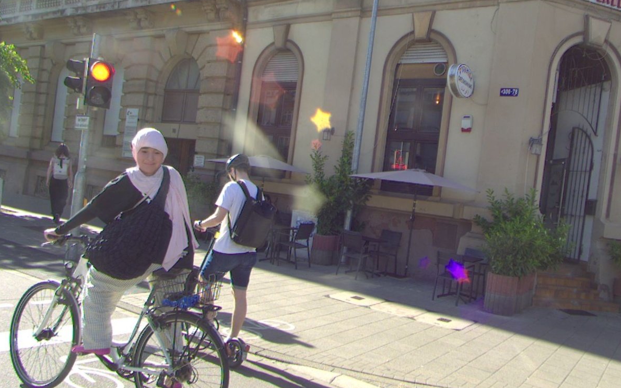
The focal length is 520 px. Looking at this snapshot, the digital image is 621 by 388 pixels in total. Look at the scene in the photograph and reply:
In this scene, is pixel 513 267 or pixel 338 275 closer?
pixel 513 267

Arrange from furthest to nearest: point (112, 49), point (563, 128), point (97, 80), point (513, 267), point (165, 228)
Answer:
point (112, 49) → point (563, 128) → point (97, 80) → point (513, 267) → point (165, 228)

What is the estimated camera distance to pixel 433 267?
1042 centimetres

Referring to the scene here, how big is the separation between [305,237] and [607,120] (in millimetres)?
6528

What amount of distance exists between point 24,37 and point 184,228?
21.6 m

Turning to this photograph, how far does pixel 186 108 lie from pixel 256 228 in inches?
476

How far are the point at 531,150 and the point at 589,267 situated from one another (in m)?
2.73

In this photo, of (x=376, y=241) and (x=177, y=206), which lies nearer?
(x=177, y=206)

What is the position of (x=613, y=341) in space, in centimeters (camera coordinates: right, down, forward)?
(438, 206, 699)

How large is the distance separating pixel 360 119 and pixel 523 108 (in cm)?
344

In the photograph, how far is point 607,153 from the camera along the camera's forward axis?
9.82 m

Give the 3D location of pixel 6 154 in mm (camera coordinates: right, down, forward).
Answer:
(-12028, -1474, 22072)

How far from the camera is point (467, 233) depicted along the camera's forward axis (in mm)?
9992

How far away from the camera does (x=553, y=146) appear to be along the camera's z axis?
37.7 ft

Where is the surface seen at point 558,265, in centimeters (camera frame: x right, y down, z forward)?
(496, 137, 980)

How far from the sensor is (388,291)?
8899mm

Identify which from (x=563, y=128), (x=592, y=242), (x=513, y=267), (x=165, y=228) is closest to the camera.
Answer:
(x=165, y=228)

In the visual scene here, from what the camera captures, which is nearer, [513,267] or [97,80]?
[513,267]

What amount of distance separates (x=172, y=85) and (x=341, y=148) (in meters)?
7.35

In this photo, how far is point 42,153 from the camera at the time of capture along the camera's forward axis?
2059 centimetres

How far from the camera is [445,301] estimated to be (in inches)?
338

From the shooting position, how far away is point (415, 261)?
10690mm

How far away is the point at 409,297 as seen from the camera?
8.52 metres
